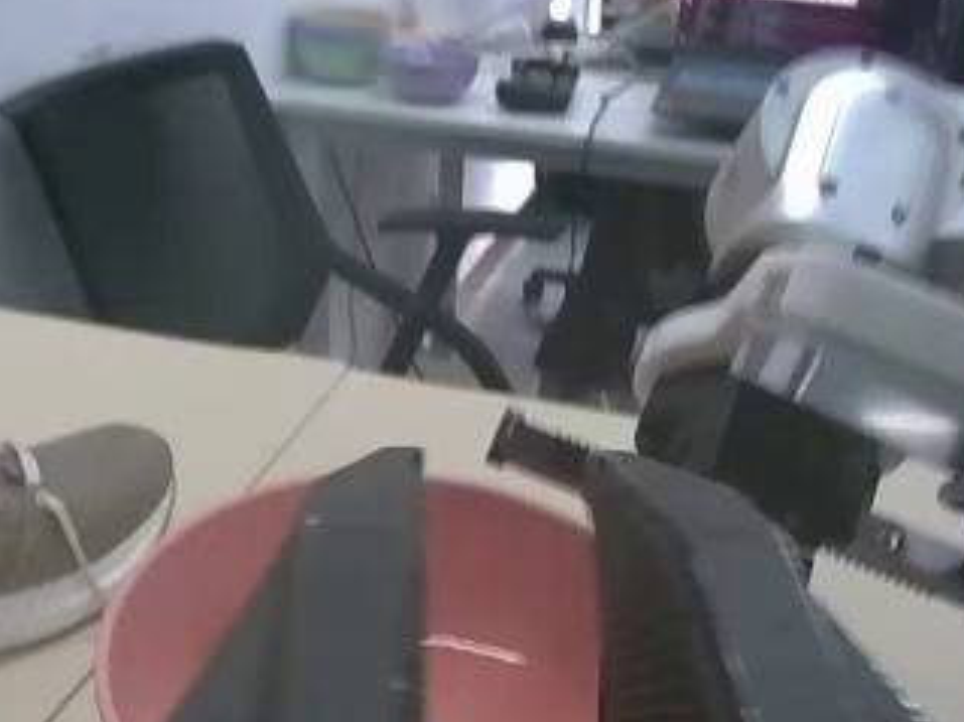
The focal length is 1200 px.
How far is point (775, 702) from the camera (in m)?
0.065
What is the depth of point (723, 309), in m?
0.261
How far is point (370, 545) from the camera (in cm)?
7.6
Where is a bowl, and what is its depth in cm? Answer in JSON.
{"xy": [336, 43], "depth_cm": 147.8}
